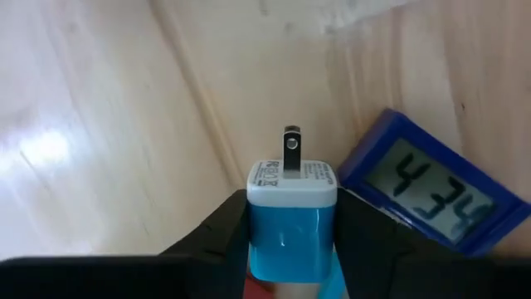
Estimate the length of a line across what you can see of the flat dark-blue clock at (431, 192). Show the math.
True size ≈ 6.4 cm
Edge pixels: (360, 142), (499, 240)
Size in the image = √((499 - 360)² + (240 - 142)²) = 170 px
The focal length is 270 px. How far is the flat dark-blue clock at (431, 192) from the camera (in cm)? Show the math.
Distance = focal length × true size / size in the image = 270 × 6.4 / 170 = 10.2 cm
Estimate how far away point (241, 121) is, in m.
0.12
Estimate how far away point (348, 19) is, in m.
0.10
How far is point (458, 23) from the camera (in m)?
0.10
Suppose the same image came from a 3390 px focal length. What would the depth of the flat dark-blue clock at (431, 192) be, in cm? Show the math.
Distance = focal length × true size / size in the image = 3390 × 6.4 / 170 = 127.6 cm
